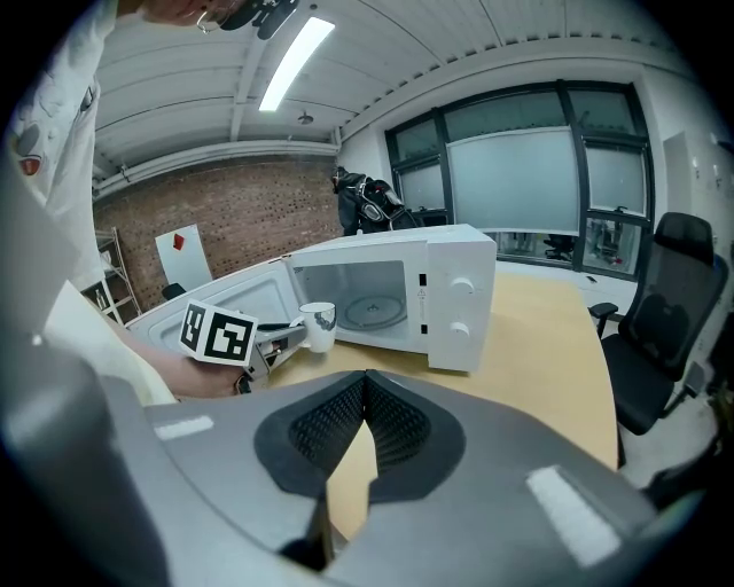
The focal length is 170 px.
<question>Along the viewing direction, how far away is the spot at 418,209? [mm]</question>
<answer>2603</answer>
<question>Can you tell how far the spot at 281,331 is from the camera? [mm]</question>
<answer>262</answer>
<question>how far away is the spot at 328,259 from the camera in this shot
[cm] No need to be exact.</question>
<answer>36</answer>
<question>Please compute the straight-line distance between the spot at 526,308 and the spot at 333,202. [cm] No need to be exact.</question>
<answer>352</answer>
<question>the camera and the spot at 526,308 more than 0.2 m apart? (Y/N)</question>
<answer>Y</answer>
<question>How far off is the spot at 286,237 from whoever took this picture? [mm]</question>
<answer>2813</answer>
